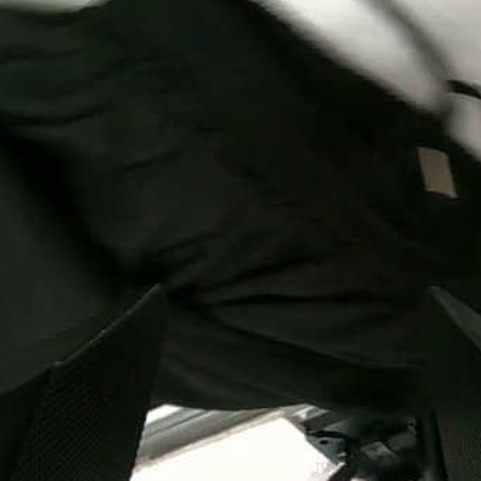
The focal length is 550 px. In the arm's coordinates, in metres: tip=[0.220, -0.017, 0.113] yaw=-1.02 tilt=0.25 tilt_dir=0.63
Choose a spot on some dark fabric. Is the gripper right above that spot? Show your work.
Dark fabric: pixel (231, 184)
Where the gripper would land: (306, 125)
Error right in the picture ≈ -0.034 m
Error up in the picture ≈ -0.028 m
Picture right, in the arm's axes = (cos(yaw), sin(yaw)) = (cos(-1.02), sin(-1.02)) = (0.523, -0.852)
Picture up, in the arm's axes = (-sin(yaw), cos(yaw)) = (0.852, 0.523)
Move = error right · picture right + error up · picture up = -0.034 · (0.523, -0.852) + (-0.028) · (0.852, 0.523) = (-0.042, 0.014) m
Target = tip + move = (0.220, -0.017) + (-0.042, 0.014) = (0.178, -0.003) m
Length of the move = √((-0.042)² + 0.014²) = 0.044 m
Lined up (within 0.02 m)? 0.044 ≥ 0.02, so no
